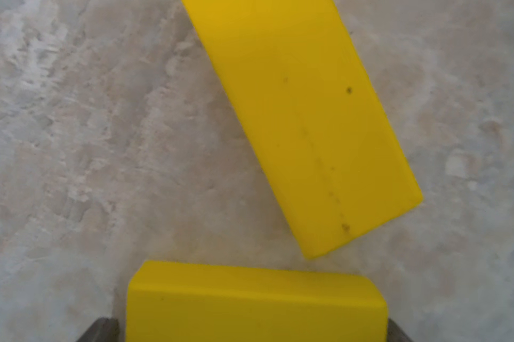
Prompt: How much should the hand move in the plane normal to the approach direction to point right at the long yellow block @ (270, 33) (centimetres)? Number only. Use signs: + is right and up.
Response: 0.6, 7.0

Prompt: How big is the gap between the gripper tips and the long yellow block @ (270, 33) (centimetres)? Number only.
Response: 7.2

